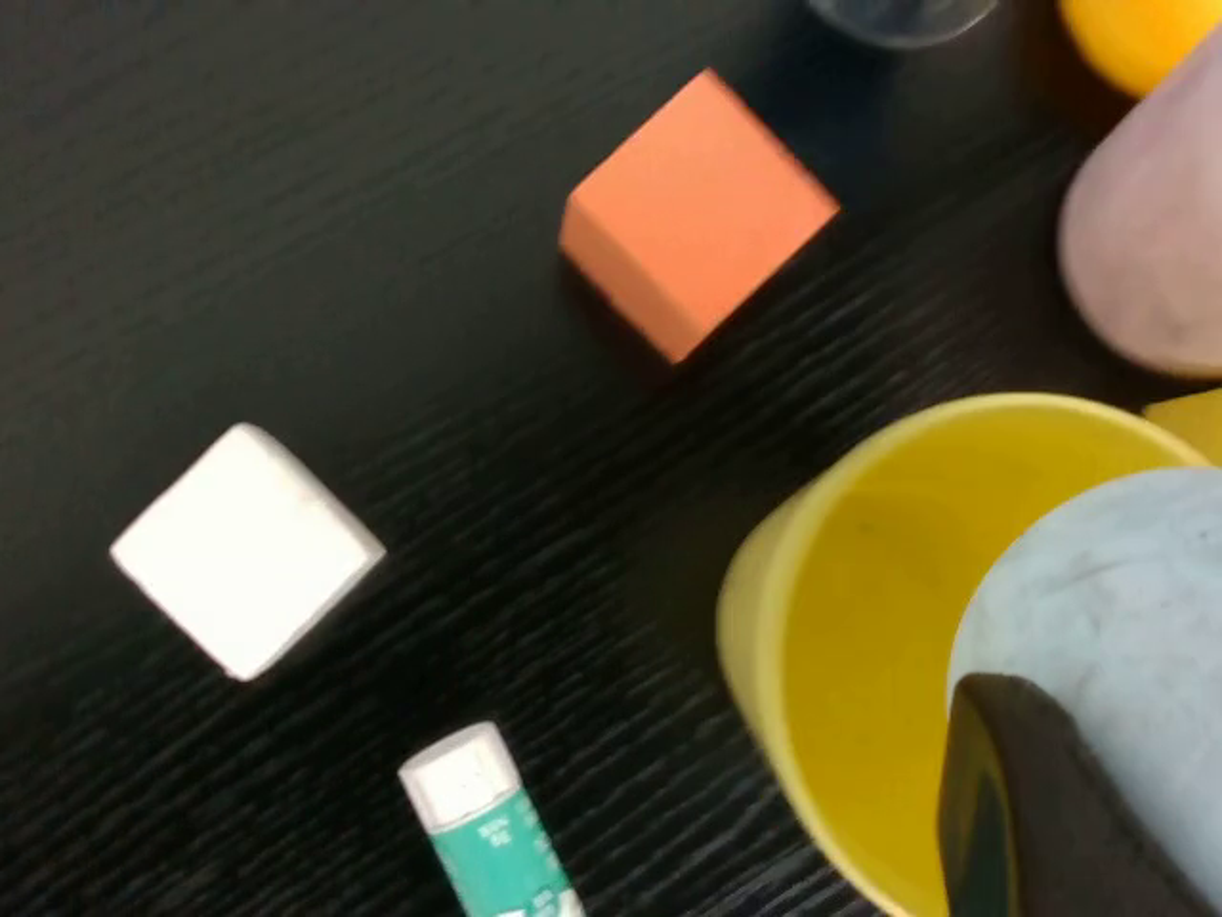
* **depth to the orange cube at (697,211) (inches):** 10
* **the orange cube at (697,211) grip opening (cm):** 5
